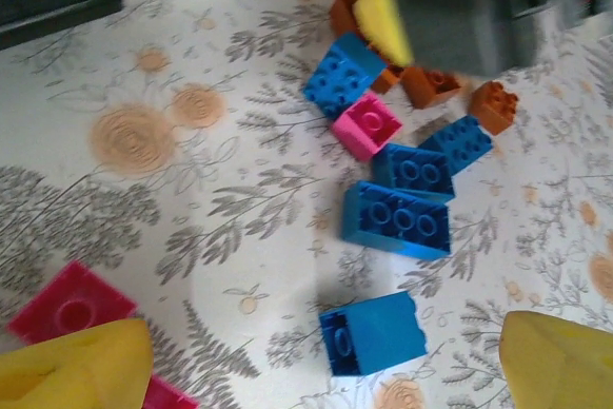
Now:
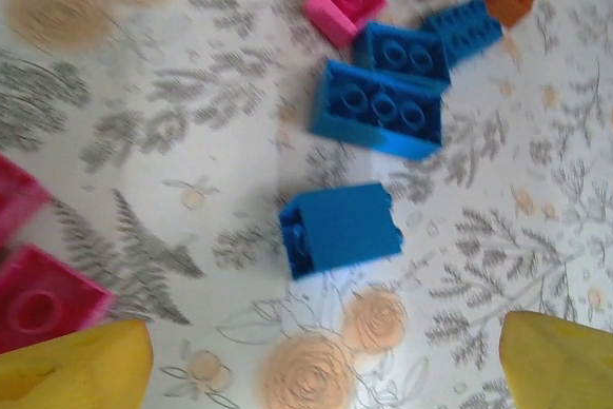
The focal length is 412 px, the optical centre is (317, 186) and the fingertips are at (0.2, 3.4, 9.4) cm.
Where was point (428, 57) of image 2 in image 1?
[436, 171]
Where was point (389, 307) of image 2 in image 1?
[410, 394]
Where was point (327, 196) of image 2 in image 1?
[365, 305]
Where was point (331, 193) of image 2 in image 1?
[368, 303]
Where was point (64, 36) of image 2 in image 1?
[137, 160]
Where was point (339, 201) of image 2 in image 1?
[375, 309]
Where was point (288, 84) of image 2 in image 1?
[320, 196]
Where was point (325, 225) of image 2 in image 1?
[367, 332]
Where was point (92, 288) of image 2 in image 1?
[183, 399]
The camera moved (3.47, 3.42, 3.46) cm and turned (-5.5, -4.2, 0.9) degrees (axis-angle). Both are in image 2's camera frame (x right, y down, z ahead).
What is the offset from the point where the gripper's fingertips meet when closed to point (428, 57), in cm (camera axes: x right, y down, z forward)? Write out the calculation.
In image 1: (436, 171)
Lens distortion: small
With the camera's turn undone = (436, 171) rotated by (5.5, 4.2, -0.9) degrees = (470, 128)
Shift in y = 128 - 57 = 71 px
Pixels from centre = 128 - 186 = -58 px
Depth = (focal length · move down - pixels from centre · move ahead) / shift = (412 · 3.42 - (-58) · 3.46) / 71 = (1409.04 - (-200.68)) / 71 = 1609.72 / 71 = 22.7 cm
Right of the camera = (x - centre x) · depth / focal length = (428 - 317) · 22.7 / 412 = 6.1 cm
Down from the camera = (y - centre y) · depth / focal length = (57 - 186) · 22.7 / 412 = -7.1 cm
Offset = (right, down, depth) - fingertips = (6.1, -7.1, 22.7) - (0.2, 3.4, 9.4) = (5.9, -10.5, 13.3) cm
Would the fingertips close on that exact spot? no
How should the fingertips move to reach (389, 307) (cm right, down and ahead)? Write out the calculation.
In image 1: (410, 394)
Lens distortion: small
With the camera's turn undone = (410, 394) rotated by (5.5, 4.2, -0.9) degrees = (441, 348)
Shift in x = 441 - 389 = 52 px
Pixels from centre = 441 - 317 = 124 px
Depth = (focal length · move right - pixels from centre · move ahead) / shift = (412 · 3.47 - 124 · 3.46) / 52 = (1429.64 - 429.04) / 52 = 1000.6 / 52 = 19.2 cm
Right of the camera = (x - centre x) · depth / focal length = (389 - 317) · 19.2 / 412 = 3.4 cm
Down from the camera = (y - centre y) · depth / focal length = (307 - 186) · 19.2 / 412 = 5.6 cm
Offset = (right, down, depth) - fingertips = (3.4, 5.6, 19.2) - (0.2, 3.4, 9.4) = (3.2, 2.2, 9.8) cm
Would the fingertips close on that exact spot? no
